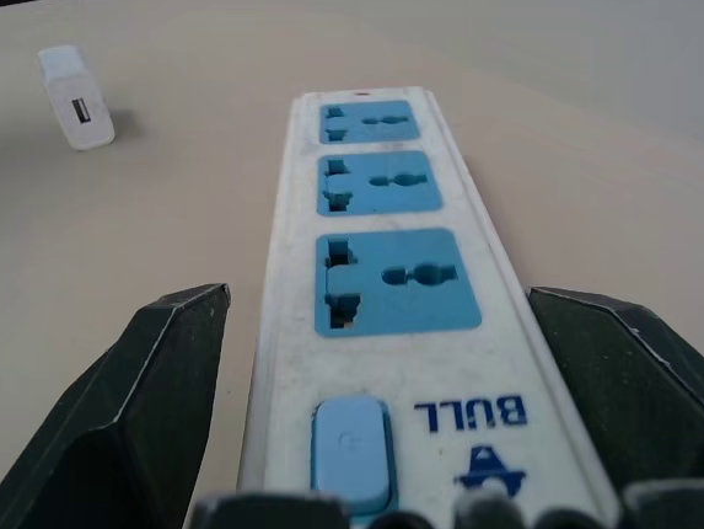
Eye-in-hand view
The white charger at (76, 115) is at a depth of 0.23 m.
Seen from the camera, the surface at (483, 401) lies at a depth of 0.08 m.
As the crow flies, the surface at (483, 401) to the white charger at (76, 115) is 0.24 m.
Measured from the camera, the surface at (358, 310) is 0.09 m away.
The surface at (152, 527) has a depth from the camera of 0.06 m.
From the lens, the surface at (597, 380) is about 0.08 m away.
